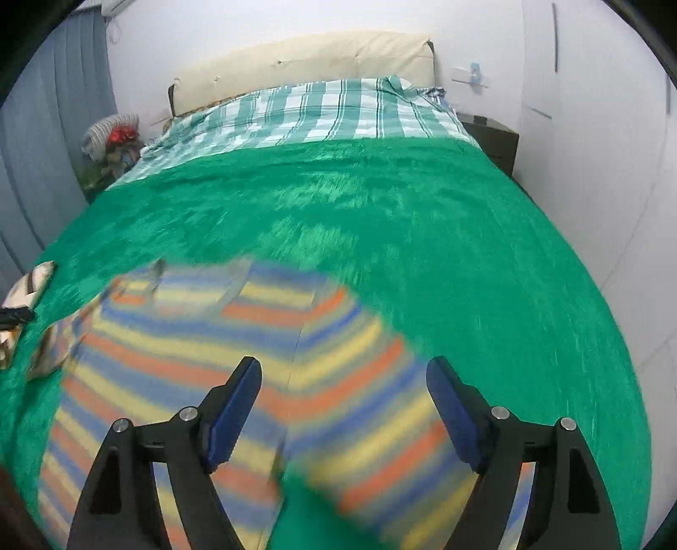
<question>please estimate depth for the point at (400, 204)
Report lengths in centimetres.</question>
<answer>Around 38.3 cm.</answer>
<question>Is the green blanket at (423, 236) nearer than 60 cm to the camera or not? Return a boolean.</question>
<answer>true</answer>
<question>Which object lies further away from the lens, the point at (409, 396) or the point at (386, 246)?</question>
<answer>I'd go with the point at (386, 246).</answer>
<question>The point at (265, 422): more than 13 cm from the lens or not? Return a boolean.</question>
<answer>true</answer>
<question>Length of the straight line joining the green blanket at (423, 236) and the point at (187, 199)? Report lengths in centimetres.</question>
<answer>Around 52.0 cm, point to point.</answer>
